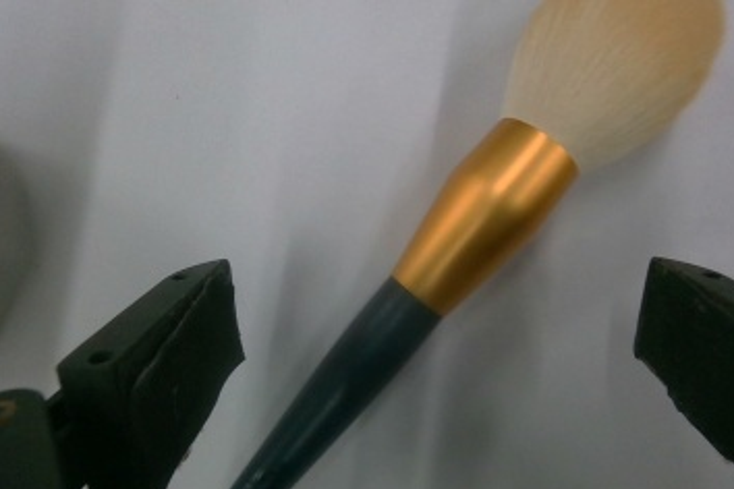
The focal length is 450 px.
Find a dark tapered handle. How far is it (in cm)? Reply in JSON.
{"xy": [390, 326], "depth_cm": 10.7}
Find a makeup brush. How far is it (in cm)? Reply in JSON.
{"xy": [614, 56], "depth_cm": 9.2}
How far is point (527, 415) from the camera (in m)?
0.122
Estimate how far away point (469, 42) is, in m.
0.129
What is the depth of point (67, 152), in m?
0.127
